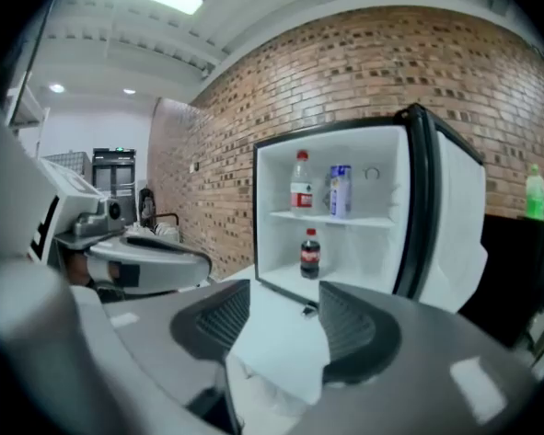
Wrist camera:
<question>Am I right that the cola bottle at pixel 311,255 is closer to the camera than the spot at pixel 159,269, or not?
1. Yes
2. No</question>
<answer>2</answer>
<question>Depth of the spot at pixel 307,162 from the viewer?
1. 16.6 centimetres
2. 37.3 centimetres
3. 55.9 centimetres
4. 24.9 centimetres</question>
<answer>2</answer>
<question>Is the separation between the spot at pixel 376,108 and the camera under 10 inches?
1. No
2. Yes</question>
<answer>1</answer>
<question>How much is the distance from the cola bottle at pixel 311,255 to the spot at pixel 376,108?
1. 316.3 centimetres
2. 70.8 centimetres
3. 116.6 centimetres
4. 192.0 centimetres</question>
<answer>2</answer>
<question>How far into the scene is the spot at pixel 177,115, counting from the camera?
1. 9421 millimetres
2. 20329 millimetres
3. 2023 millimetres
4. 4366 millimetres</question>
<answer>3</answer>
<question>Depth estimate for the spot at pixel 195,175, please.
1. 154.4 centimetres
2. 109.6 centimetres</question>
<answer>1</answer>
